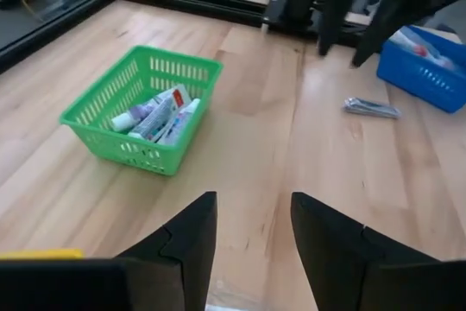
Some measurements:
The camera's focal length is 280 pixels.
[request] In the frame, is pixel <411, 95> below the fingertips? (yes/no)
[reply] no
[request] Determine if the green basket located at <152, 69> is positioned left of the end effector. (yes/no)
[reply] yes
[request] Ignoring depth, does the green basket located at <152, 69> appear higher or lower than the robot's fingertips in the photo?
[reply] higher
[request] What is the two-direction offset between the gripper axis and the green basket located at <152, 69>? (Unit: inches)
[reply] left 4.3 in / up 1.6 in
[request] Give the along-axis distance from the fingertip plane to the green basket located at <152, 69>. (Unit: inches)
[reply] 10.8 in
